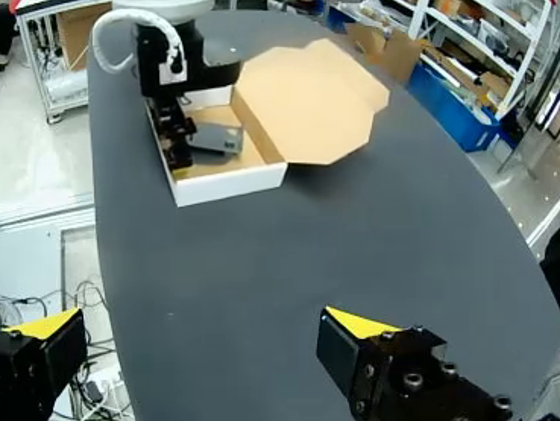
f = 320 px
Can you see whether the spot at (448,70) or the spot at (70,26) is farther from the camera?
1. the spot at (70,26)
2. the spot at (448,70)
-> 2. the spot at (448,70)
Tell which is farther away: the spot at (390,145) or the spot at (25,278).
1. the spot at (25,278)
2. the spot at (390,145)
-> 1. the spot at (25,278)
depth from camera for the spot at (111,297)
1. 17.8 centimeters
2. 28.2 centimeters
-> 2. 28.2 centimeters
